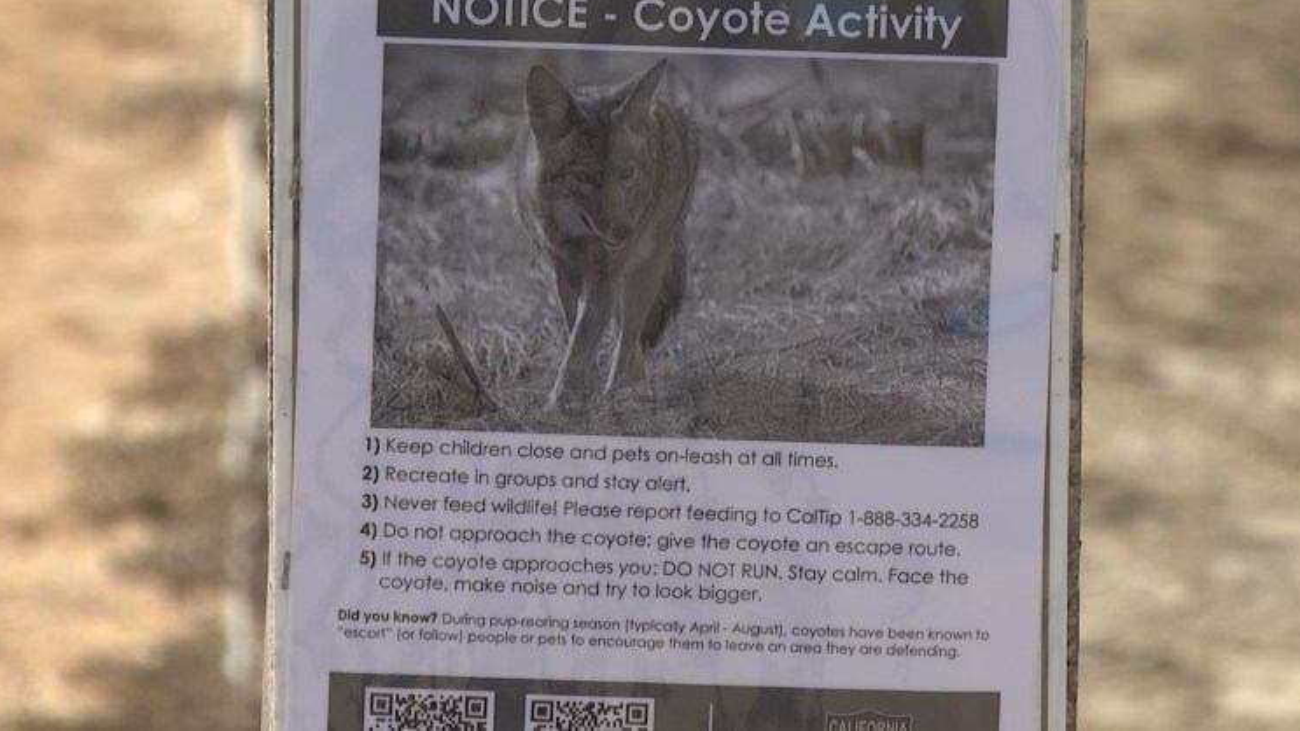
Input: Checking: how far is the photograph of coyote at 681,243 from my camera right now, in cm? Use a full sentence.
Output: The photograph of coyote at 681,243 has a depth from the camera of 76.8 cm.
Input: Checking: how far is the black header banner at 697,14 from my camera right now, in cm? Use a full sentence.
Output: The black header banner at 697,14 has a depth from the camera of 75.9 cm.
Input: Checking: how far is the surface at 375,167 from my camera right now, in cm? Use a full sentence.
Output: The surface at 375,167 has a depth from the camera of 75.6 cm.
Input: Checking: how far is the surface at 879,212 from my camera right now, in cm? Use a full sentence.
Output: The surface at 879,212 has a depth from the camera of 76.3 cm.
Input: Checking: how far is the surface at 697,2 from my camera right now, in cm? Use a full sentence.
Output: The surface at 697,2 has a depth from the camera of 75.9 cm.
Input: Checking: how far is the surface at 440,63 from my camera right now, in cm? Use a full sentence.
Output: The surface at 440,63 has a depth from the camera of 75.6 cm.
